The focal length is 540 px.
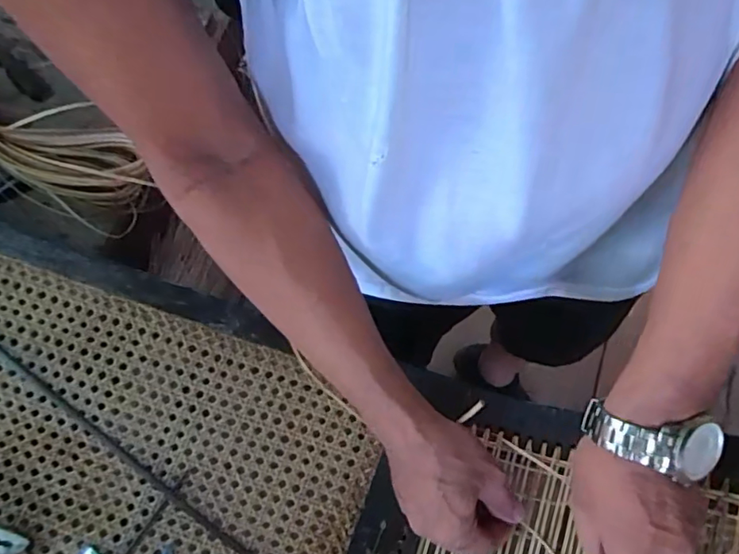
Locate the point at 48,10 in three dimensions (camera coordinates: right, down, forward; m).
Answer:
(-0.134, -0.109, 0.241)

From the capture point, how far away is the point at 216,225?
0.348 meters

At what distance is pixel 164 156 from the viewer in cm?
32.2

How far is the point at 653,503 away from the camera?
0.322 meters

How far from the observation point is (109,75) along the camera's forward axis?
26.2cm

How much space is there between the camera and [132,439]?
462 millimetres

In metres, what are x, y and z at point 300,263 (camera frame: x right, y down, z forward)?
(-0.045, -0.007, 0.358)

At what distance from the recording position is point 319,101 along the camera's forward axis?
0.969 ft

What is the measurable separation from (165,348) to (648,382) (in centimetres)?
39.7

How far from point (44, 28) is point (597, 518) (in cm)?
41.2

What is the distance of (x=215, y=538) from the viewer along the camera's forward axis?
436 millimetres

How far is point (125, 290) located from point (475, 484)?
365 millimetres

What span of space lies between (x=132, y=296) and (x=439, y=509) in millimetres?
344

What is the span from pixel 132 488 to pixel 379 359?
10.04 inches

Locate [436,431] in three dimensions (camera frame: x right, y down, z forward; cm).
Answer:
(4.8, 11.1, 37.5)

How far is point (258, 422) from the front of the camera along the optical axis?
18.85 inches

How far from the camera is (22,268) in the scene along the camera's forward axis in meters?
0.514

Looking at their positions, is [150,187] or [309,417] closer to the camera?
[309,417]

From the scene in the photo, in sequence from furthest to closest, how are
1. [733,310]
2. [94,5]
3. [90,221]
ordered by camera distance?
1. [90,221]
2. [733,310]
3. [94,5]

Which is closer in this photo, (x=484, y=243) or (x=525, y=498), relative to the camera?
(x=484, y=243)

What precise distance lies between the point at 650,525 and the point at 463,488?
0.118m

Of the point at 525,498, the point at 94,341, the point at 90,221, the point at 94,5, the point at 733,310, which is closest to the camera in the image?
the point at 94,5

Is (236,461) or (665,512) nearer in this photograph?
(665,512)
